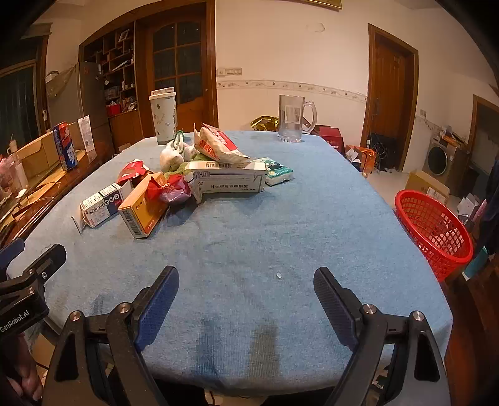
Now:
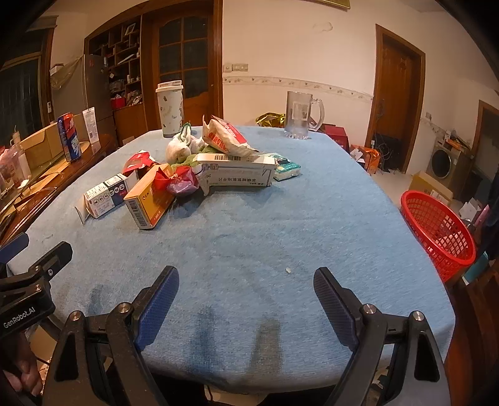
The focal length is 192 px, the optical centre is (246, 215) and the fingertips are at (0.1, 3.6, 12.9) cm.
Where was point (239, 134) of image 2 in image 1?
[229, 141]
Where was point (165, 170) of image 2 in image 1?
[158, 179]
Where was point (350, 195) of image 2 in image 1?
[343, 197]
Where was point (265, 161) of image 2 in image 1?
[256, 167]
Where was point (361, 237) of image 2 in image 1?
[354, 240]
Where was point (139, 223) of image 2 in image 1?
[134, 232]
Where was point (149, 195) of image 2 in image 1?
[142, 204]
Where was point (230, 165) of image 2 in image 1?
[221, 172]
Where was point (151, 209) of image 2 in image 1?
[145, 218]
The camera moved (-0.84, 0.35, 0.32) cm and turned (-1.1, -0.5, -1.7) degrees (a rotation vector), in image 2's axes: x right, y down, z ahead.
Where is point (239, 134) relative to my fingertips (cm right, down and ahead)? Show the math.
In image 1: (229, 141)
Lens distortion: small
Without the rotation = (229, 141) rotated by (1.1, 0.5, 1.7) degrees = (233, 136)
Shift in x = 233 − 239 = -6 px, too small to triangulate
Estimated depth ≈ 25.9 cm
Right of the camera ≈ -1.0 cm
Down from the camera ≈ -11.6 cm
From the fingertips = (right, down, depth) − fingertips = (-1.0, -11.6, 25.9) − (0.1, 3.6, 12.9) = (-1.1, -15.2, 13.0) cm
If I closed now, would that point be between the fingertips? no
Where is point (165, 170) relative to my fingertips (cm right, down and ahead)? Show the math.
In image 1: (158, 179)
Lens distortion: small
Without the rotation = (158, 179) rotated by (1.1, 0.5, 1.7) degrees = (161, 173)
Shift in x = 161 − 165 = -4 px, too small to triangulate
Estimated depth ≈ 24.4 cm
Right of the camera ≈ -11.1 cm
Down from the camera ≈ -6.2 cm
From the fingertips = (right, down, depth) − fingertips = (-11.1, -6.2, 24.4) − (0.1, 3.6, 12.9) = (-11.2, -9.8, 11.5) cm
If I closed now, would that point be between the fingertips? no
